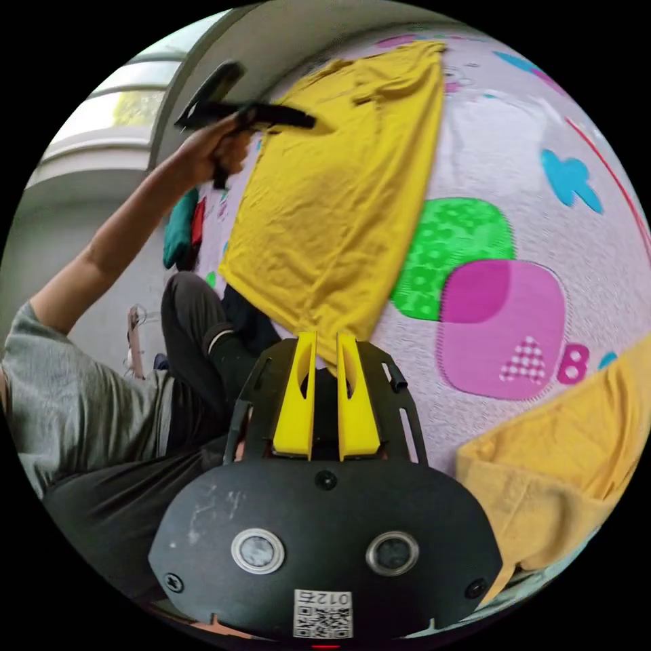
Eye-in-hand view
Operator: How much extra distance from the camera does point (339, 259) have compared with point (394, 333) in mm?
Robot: Approx. 41 millimetres
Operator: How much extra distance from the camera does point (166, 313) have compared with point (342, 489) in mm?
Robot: Approx. 428 millimetres
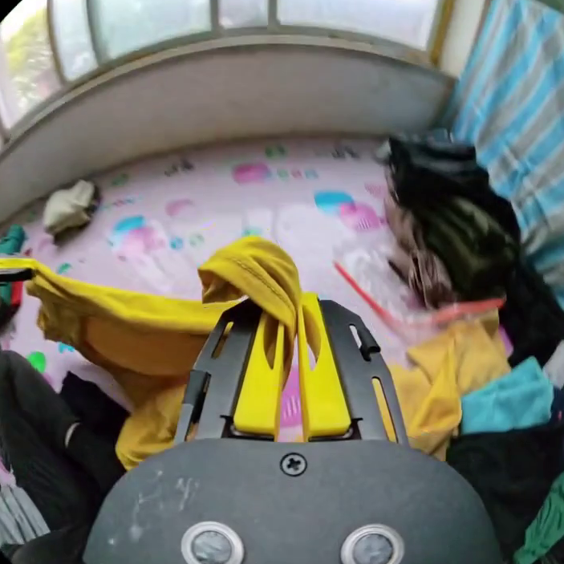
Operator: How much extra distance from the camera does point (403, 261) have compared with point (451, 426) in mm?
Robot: Approx. 297 millimetres
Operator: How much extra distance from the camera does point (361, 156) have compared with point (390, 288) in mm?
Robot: Approx. 379 millimetres
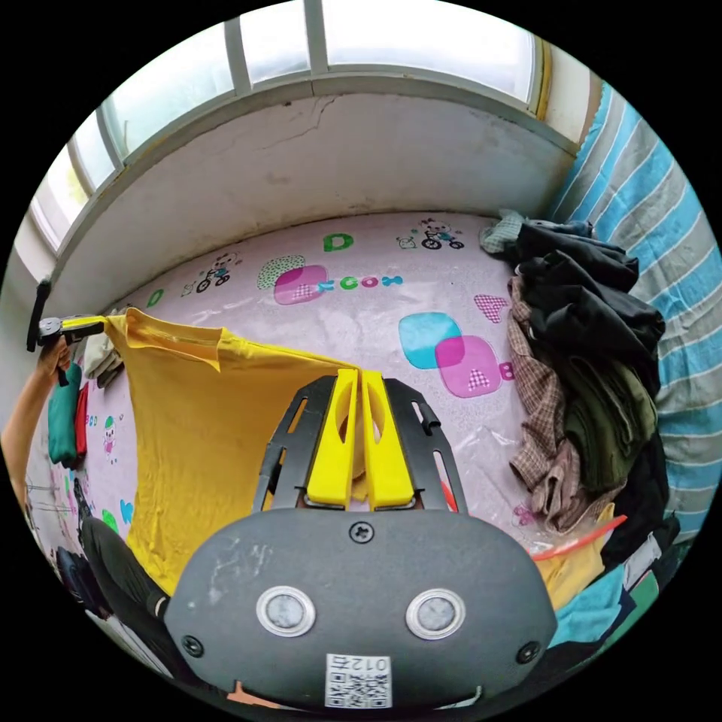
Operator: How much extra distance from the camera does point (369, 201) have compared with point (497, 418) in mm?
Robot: Approx. 258 millimetres
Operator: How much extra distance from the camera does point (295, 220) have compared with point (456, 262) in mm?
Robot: Approx. 109 millimetres
